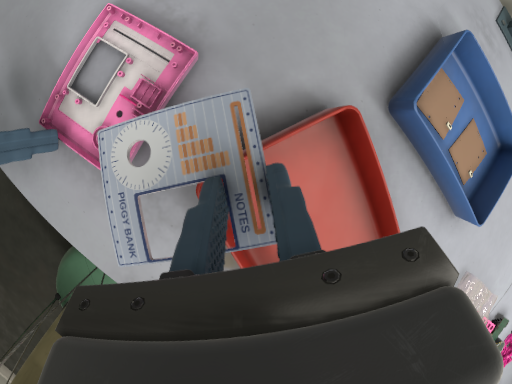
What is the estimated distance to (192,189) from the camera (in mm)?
250

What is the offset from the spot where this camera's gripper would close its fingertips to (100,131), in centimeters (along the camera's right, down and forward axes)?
(-10.1, -3.7, 0.4)

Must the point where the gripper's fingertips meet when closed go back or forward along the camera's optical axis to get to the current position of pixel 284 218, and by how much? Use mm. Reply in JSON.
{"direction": "back", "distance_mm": 52}

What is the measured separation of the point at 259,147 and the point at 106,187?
0.10 metres

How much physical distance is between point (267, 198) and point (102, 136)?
11.9 centimetres

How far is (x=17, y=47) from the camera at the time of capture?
0.19 metres

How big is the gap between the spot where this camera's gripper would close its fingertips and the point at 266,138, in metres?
0.10

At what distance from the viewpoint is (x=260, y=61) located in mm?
229

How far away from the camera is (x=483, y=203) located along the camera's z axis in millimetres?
264

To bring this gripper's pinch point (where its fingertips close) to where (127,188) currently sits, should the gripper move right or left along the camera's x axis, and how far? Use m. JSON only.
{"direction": "left", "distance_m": 0.076}

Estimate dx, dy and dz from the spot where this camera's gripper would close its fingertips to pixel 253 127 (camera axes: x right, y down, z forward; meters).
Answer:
(0.004, -0.033, -0.002)

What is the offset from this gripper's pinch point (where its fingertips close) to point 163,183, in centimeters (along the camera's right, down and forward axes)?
(-5.1, -0.1, 0.1)

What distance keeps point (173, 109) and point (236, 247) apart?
9.2cm

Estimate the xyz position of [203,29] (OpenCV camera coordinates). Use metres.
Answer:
(-0.050, -0.154, 0.216)

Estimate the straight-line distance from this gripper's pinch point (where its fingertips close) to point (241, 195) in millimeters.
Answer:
7

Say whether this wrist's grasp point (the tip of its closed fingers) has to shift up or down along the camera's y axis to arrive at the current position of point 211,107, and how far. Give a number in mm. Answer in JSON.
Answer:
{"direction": "up", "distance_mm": 47}

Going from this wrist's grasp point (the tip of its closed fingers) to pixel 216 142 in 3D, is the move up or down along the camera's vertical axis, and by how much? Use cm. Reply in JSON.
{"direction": "up", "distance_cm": 2.5}

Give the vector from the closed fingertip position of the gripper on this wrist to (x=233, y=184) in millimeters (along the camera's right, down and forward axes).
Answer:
(-8, 0, -2)

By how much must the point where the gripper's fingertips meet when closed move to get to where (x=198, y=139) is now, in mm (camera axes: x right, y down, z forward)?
(-29, -27, 0)

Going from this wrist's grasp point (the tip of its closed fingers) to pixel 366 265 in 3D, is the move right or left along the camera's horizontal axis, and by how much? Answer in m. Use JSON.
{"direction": "right", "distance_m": 0.031}
